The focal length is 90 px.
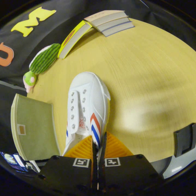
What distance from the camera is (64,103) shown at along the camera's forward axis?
0.326 m

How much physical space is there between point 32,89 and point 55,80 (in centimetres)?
39.3

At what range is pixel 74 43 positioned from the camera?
35.9cm

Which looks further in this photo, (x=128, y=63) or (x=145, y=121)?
(x=128, y=63)

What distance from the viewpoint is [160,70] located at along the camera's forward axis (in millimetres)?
180

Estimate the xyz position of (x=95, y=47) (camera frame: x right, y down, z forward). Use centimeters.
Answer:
(-1.3, -25.8, 33.5)

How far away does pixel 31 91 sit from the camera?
1.996 feet

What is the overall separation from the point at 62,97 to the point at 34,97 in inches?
14.76

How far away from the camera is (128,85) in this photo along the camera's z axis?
0.218 metres

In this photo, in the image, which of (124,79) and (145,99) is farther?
(124,79)

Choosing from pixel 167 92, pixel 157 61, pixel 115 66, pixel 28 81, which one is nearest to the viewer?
pixel 167 92

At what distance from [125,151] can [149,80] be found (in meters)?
0.188

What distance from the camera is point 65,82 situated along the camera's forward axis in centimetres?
36.1

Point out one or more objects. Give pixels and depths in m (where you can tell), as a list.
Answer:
- green striped plush toy (41, 61): 0.434 m
- yellow book (72, 38): 0.327 m
- black bracket (184, 139)

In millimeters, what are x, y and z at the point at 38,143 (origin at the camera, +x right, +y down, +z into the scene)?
(-208, 177, 219)

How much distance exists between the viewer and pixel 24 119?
214 mm

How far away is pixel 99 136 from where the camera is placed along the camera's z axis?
11.8 centimetres

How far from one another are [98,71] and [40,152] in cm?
38.6
